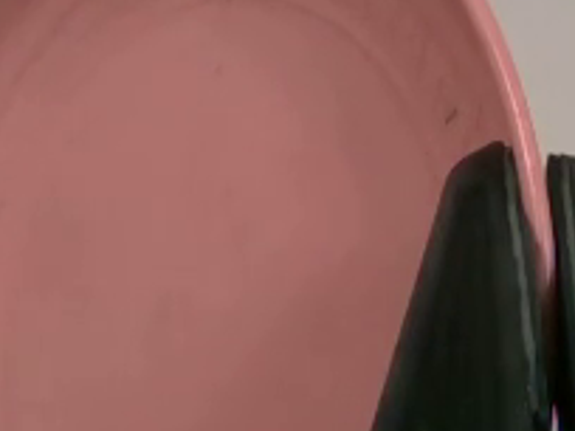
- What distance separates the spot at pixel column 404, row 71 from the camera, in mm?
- 159 mm.
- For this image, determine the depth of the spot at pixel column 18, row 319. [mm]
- 217 mm.
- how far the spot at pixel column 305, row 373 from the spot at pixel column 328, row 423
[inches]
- 0.4 in.
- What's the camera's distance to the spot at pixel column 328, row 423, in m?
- 0.163 m.
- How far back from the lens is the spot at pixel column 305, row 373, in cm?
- 16.9 cm.
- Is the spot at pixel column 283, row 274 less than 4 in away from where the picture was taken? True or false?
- False.
